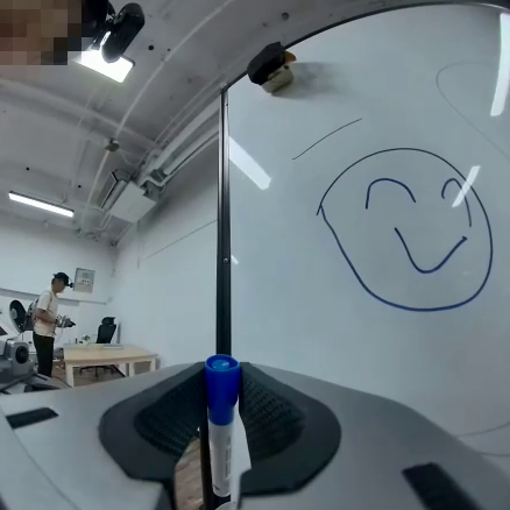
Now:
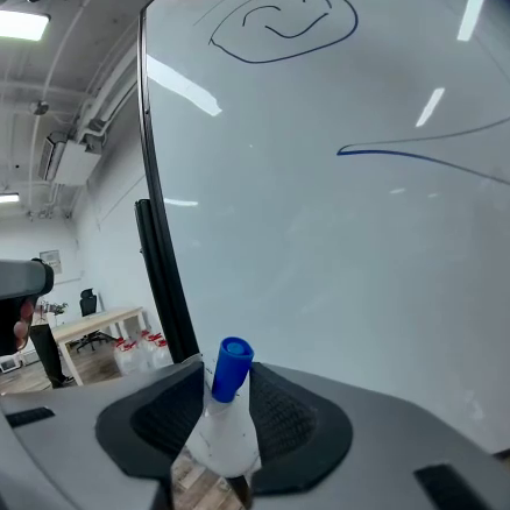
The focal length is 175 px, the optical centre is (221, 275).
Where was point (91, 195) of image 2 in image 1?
[139, 233]
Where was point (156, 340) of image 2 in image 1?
hidden
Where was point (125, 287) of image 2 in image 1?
[146, 329]
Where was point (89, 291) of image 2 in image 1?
[110, 319]
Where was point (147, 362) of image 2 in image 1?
hidden
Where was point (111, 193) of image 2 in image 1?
[157, 239]
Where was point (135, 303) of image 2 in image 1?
[151, 349]
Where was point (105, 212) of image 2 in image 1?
[147, 254]
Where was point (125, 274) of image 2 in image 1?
[150, 317]
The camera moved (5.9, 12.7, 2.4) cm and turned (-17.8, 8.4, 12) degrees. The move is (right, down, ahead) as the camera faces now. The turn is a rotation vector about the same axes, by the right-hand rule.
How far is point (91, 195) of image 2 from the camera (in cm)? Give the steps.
In image 1: (139, 233)
Lens distortion: too large to triangulate
Depth ~ 255.0 cm
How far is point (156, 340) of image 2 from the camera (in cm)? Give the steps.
In image 1: hidden, so can't triangulate
Depth ~ 161.7 cm
